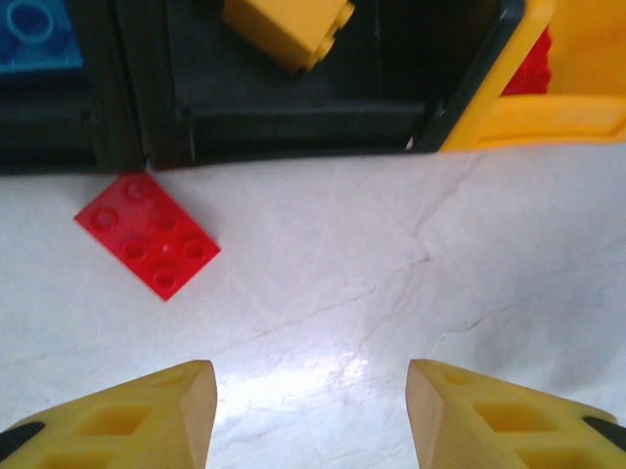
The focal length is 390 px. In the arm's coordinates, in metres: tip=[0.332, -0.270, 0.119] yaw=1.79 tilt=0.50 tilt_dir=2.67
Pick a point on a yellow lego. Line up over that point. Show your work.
Yellow lego: at (289, 29)
Where the gripper would land: (242, 295)
Gap right in the image ≈ 0.014 m
Gap up in the image ≈ 0.109 m
Image right, in the arm's axes = (cos(yaw), sin(yaw)) = (cos(1.79), sin(1.79)) = (-0.217, 0.976)
Image up, in the arm's axes = (-sin(yaw), cos(yaw)) = (-0.976, -0.217)
Move = gap right × image right + gap up × image up = 0.014 × (-0.217, 0.976) + 0.109 × (-0.976, -0.217) = (-0.109, -0.010) m
Goal = tip + move = (0.332, -0.270) + (-0.109, -0.010) = (0.223, -0.280) m
Distance to move = √((-0.109)² + (-0.010)²) = 0.109 m
Lined up before moving (within 0.02 m)? 0.109 ≥ 0.02, so no
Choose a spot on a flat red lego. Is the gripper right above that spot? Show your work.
Flat red lego: at (147, 234)
Where the gripper would land: (242, 295)
Gap right in the image ≈ -0.040 m
Gap up in the image ≈ 0.031 m
Image right, in the arm's axes = (cos(yaw), sin(yaw)) = (cos(1.79), sin(1.79)) = (-0.217, 0.976)
Image up, in the arm's axes = (-sin(yaw), cos(yaw)) = (-0.976, -0.217)
Move = gap right × image right + gap up × image up = -0.040 × (-0.217, 0.976) + 0.031 × (-0.976, -0.217) = (-0.022, -0.046) m
Goal = tip + move = (0.332, -0.270) + (-0.022, -0.046) = (0.310, -0.316) m
Distance to move = √((-0.022)² + (-0.046)²) = 0.051 m
Lined up (within 0.02 m)? 0.051 ≥ 0.02, so no
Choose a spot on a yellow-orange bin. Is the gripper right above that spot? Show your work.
Yellow-orange bin: at (548, 112)
Where the gripper would land: (242, 295)
Gap right in the image ≈ 0.131 m
Gap up in the image ≈ 0.083 m
Image right, in the arm's axes = (cos(yaw), sin(yaw)) = (cos(1.79), sin(1.79)) = (-0.217, 0.976)
Image up, in the arm's axes = (-sin(yaw), cos(yaw)) = (-0.976, -0.217)
Move = gap right × image right + gap up × image up = 0.131 × (-0.217, 0.976) + 0.083 × (-0.976, -0.217) = (-0.109, 0.110) m
Goal = tip + move = (0.332, -0.270) + (-0.109, 0.110) = (0.223, -0.160) m
Distance to move = √((-0.109)² + 0.110²) = 0.155 m
Lined up (within 0.02 m)? 0.155 ≥ 0.02, so no
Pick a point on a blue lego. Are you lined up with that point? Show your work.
Blue lego: at (34, 34)
Where the gripper would land: (242, 295)
Gap right in the image ≈ -0.072 m
Gap up in the image ≈ 0.101 m
Image right, in the arm's axes = (cos(yaw), sin(yaw)) = (cos(1.79), sin(1.79)) = (-0.217, 0.976)
Image up, in the arm's axes = (-sin(yaw), cos(yaw)) = (-0.976, -0.217)
Move = gap right × image right + gap up × image up = -0.072 × (-0.217, 0.976) + 0.101 × (-0.976, -0.217) = (-0.083, -0.092) m
Goal = tip + move = (0.332, -0.270) + (-0.083, -0.092) = (0.249, -0.362) m
Distance to move = √((-0.083)² + (-0.092)²) = 0.124 m
Lined up (within 0.02 m)? 0.124 ≥ 0.02, so no
